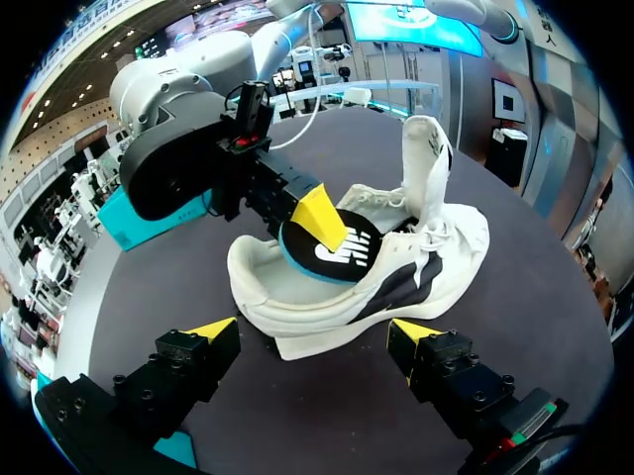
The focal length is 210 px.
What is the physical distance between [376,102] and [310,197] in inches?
196.96

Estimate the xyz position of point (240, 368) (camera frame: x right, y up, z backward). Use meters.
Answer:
(-0.080, -0.135, -0.184)

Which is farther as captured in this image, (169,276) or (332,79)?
(332,79)

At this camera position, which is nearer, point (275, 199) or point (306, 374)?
point (275, 199)

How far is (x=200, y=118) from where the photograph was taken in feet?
0.358

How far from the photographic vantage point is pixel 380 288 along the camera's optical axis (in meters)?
0.136

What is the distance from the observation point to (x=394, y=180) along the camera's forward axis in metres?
0.363

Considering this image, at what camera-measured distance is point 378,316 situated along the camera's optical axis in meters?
0.174

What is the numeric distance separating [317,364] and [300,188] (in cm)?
16.1

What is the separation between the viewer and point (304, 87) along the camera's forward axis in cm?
250.3

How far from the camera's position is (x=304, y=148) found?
1.786 feet

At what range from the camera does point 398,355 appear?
88 mm

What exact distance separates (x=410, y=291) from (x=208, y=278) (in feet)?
0.878

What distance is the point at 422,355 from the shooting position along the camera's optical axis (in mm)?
66

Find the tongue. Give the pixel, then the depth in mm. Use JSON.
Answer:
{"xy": [428, 159], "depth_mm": 128}

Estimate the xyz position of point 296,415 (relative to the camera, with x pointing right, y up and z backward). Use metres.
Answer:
(-0.017, -0.160, -0.145)

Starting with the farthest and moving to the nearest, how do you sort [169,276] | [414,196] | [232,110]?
1. [169,276]
2. [414,196]
3. [232,110]

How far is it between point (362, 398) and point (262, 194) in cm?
19.2
